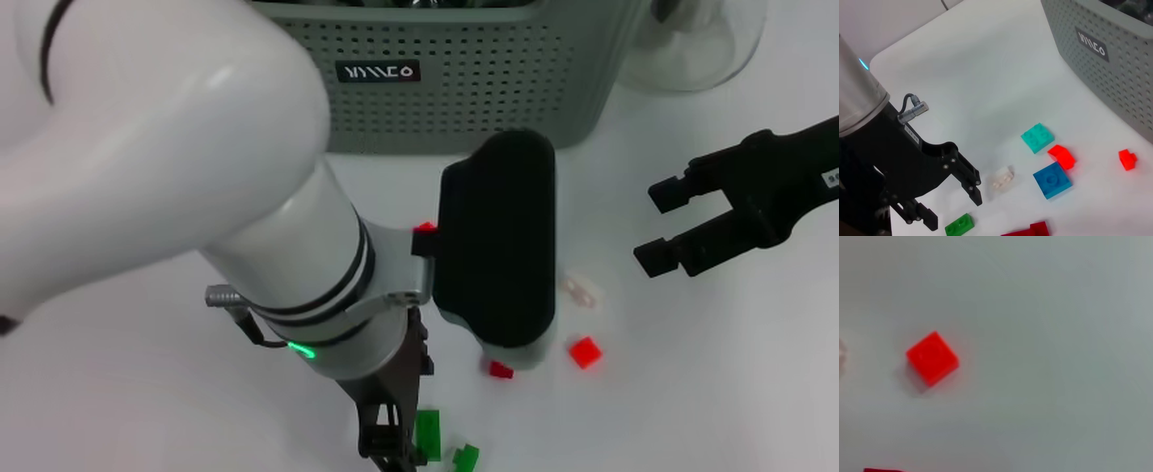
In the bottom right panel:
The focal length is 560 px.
### How far is the spot at (905, 467) to the small red cube at (934, 359) in centimeters?
4.4

### The spot at (1113, 467) is how far from the camera in centimeters?
21.7

### Estimate the camera's range to the spot at (1122, 388). (in centimeters)
22.6

### i need the depth for the small red cube at (934, 359)
(in centimeters)
22.2

### If you measured straight from the spot at (1081, 347) to the spot at (908, 291) with a ruler, what would you get in centimeters?
7.6

### Distance of the spot at (905, 467) from the lens in centimeters?
21.6

### distance camera the spot at (908, 291)
(in centimeters)
23.9

### Depth to the spot at (987, 400), please. (in centimeters)
22.5

